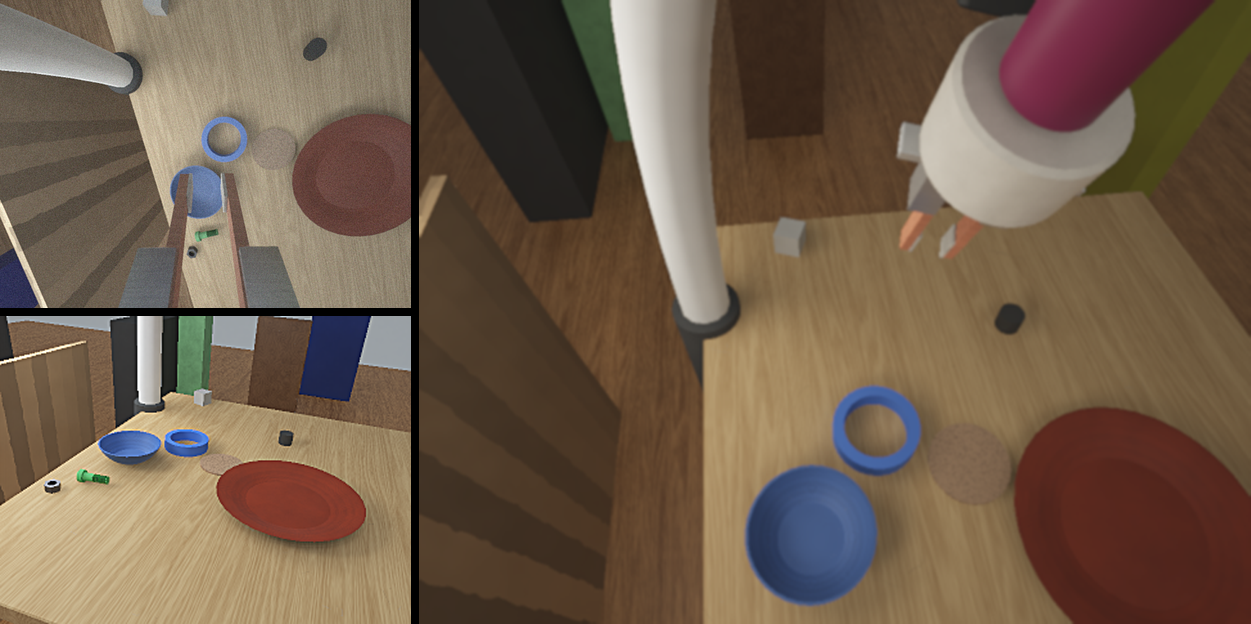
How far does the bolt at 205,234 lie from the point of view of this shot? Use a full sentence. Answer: The camera sees the bolt at 205,234 at a depth of 0.482 metres.
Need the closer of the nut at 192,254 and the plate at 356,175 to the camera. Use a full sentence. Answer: In this photo, of the nut at 192,254 and the plate at 356,175, the one closer to the camera is the plate.
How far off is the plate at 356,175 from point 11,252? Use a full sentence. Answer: distance from point 11,252 to the plate at 356,175 is roughly 1.690 metres
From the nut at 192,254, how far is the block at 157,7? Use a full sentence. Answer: Going straight from the nut at 192,254 to the block at 157,7 covers 0.583 metres.
